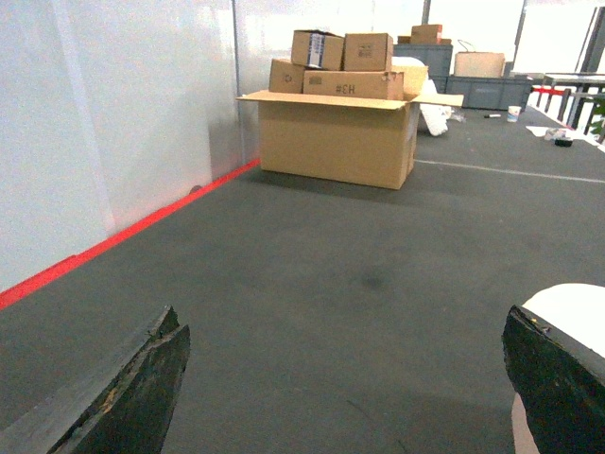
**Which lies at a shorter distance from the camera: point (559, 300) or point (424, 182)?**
Point (559, 300)

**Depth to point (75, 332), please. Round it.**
About 55 cm

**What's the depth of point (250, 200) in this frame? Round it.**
About 102 cm

